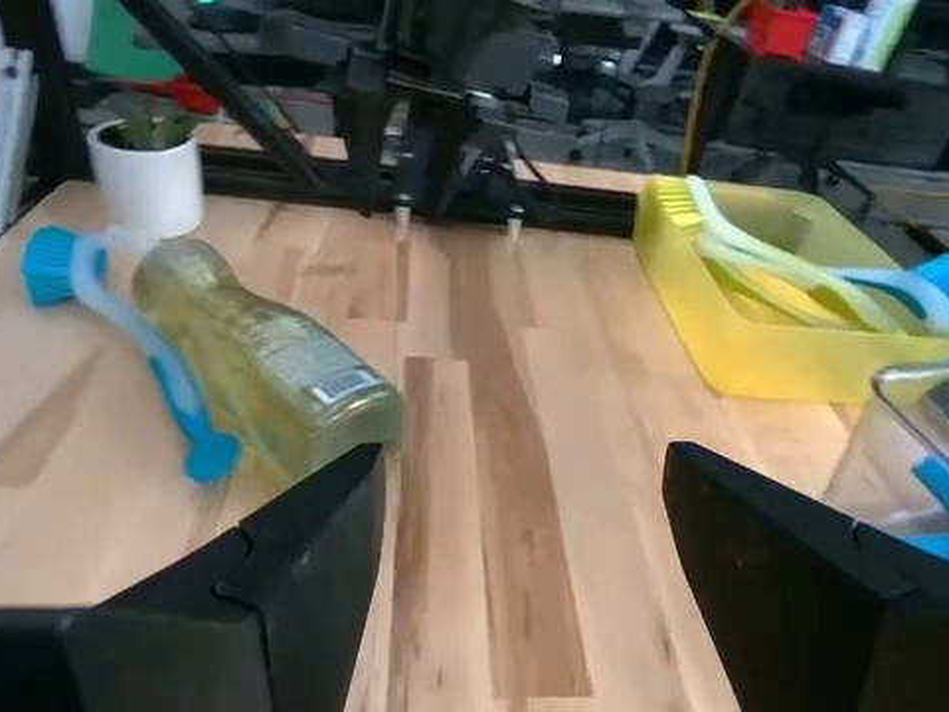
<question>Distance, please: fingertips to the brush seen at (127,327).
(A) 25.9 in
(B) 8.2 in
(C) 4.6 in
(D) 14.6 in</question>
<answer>D</answer>
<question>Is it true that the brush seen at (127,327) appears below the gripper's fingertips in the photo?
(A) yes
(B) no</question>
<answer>B</answer>
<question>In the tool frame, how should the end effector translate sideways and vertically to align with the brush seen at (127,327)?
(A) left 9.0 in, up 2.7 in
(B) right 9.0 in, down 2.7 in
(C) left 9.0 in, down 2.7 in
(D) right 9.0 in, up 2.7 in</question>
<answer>C</answer>
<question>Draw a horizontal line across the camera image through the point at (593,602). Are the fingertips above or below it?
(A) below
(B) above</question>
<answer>B</answer>
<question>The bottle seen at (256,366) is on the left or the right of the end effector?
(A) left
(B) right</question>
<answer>A</answer>
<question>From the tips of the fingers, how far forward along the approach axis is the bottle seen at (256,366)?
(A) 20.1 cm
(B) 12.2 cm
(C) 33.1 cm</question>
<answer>A</answer>
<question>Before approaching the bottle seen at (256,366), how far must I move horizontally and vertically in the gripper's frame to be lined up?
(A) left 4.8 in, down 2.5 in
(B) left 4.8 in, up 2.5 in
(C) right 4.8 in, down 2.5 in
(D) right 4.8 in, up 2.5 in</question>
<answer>A</answer>
